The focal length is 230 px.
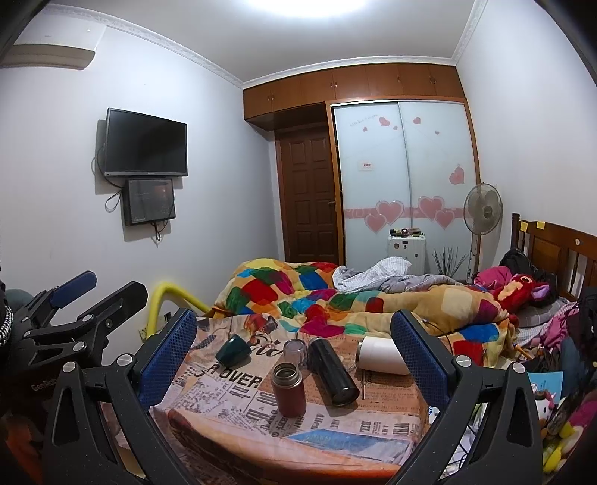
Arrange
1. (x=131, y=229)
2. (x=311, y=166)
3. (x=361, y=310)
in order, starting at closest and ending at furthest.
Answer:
(x=361, y=310) → (x=131, y=229) → (x=311, y=166)

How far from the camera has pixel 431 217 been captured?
2.003 metres

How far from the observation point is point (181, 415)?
38.0 centimetres

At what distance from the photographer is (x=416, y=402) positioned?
0.352 meters

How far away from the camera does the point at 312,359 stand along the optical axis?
20.60 inches

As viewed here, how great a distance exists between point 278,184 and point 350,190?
1.268 metres

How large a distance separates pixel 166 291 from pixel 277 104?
228.0cm

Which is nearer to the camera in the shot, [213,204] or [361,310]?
[361,310]

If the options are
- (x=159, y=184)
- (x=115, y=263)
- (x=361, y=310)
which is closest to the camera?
(x=361, y=310)

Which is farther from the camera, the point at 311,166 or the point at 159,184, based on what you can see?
the point at 311,166

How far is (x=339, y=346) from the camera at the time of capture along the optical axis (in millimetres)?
716

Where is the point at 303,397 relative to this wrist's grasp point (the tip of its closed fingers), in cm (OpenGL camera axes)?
(2.2, -25.8, -25.2)

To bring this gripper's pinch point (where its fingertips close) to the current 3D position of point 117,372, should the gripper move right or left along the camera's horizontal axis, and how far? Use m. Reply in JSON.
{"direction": "left", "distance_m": 0.071}

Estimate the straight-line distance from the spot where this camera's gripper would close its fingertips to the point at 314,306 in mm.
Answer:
916

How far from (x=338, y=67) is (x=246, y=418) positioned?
114.60 inches

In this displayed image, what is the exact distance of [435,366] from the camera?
70 millimetres

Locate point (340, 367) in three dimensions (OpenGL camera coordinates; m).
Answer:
(0.107, -0.265, -0.451)

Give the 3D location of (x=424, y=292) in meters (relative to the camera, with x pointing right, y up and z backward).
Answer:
(0.525, -0.179, -0.788)

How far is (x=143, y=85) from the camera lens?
1128 mm

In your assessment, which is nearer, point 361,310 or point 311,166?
point 361,310

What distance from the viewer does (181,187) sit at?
1661mm

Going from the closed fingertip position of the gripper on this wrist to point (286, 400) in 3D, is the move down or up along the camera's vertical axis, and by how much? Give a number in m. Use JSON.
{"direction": "down", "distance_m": 0.253}

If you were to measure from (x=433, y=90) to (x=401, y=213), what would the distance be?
56.58 inches

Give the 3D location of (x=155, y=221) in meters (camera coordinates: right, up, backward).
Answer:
(-0.913, 0.169, -1.354)

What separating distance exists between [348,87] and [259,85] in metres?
1.112

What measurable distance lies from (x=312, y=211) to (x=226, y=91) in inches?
75.57

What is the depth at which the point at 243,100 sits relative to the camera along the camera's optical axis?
8.043 ft
